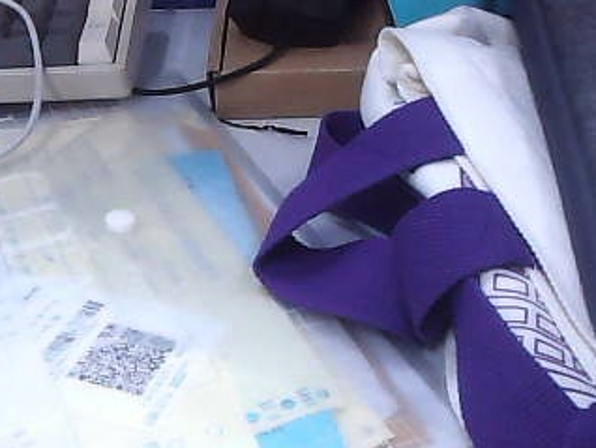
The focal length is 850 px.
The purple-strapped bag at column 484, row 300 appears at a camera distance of 26.3 centimeters.
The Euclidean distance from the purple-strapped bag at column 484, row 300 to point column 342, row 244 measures 8.9 centimeters.
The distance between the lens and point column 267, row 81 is 45.8 centimeters.
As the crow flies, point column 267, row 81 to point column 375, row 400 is 22.9 centimeters.
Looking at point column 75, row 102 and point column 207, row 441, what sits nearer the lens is point column 207, row 441.
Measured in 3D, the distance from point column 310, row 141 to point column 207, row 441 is 21.5 centimeters.
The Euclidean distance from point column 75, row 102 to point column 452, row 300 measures 26.6 centimeters.
